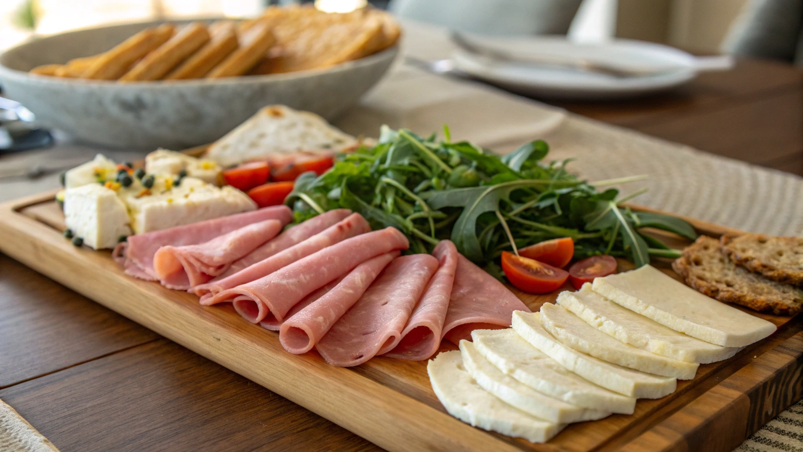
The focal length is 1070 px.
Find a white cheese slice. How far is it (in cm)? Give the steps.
Location: (682, 306)
Edges: (597, 278), (767, 336)
Apparent span = sqrt((767 - 597)^2 + (336 - 278)^2) = 180 px
True span: about 8.7 cm
Distance from the camera = focal length * true span / apparent span = 1070 * 8.7 / 180 = 51.7 cm
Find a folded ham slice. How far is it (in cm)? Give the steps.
Location: (308, 274)
Edges: (215, 301), (400, 232)
Apparent span = sqrt((400 - 215)^2 + (301 - 232)^2) = 197 px
True span: about 9.8 cm
Distance from the camera = focal length * true span / apparent span = 1070 * 9.8 / 197 = 53.2 cm
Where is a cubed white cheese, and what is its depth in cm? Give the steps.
Location: (181, 163)
Edges: (145, 158), (220, 172)
Apparent span = sqrt((220 - 145)^2 + (172 - 158)^2) = 76 px
True span: about 4.7 cm
Distance from the camera = focal length * true span / apparent span = 1070 * 4.7 / 76 = 66.2 cm
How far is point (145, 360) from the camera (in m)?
0.53
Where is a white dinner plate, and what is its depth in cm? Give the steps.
Location: (577, 79)
Edges: (455, 64), (724, 64)
Apparent span = 724 - 455 = 269 px
True span: about 24.0 cm
Distance from the camera = focal length * true span / apparent span = 1070 * 24.0 / 269 = 95.5 cm
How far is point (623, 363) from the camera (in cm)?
48.0
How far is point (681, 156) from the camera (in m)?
0.78
